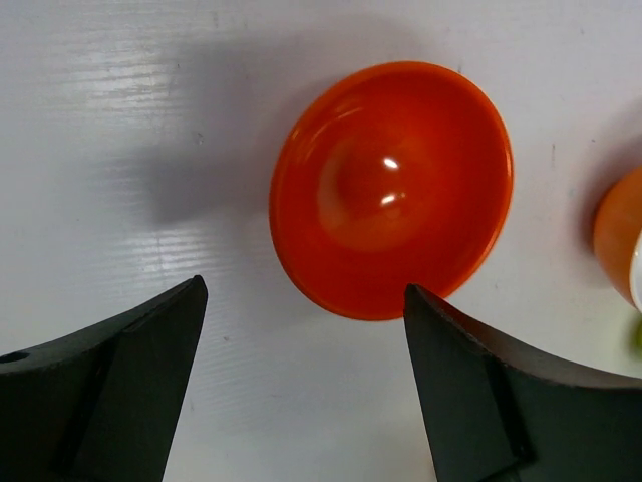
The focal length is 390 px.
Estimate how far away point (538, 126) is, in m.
0.23
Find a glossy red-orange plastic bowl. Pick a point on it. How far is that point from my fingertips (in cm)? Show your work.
Where the fingertips would meet: at (303, 290), depth ~ 14.9 cm
Glossy red-orange plastic bowl: at (391, 190), depth ~ 20.2 cm
Forward = object depth - fingertip depth = 20.2 - 14.9 = 5.3 cm
Right of the fingertips ~ 4.3 cm
Down from the fingertips ~ -4.5 cm
Total distance = sqrt(forward**2 + right**2 + down**2) = sqrt(5.3**2 + 4.3**2 + (-4.5)**2) = 8.2 cm
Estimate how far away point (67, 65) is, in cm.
16.2
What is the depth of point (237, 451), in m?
0.26
